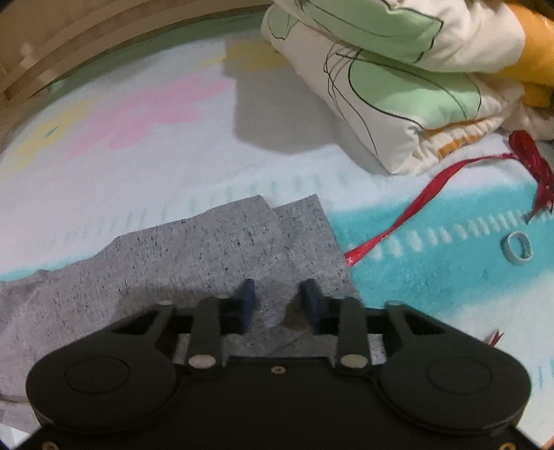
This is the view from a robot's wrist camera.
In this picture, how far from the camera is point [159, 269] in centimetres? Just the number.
17
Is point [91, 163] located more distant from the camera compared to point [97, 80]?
no
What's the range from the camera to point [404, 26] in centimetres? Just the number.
11
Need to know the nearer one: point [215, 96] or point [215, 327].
point [215, 327]
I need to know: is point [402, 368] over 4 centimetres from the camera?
yes
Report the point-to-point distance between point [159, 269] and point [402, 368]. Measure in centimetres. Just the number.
17
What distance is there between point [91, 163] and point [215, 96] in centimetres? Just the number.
21
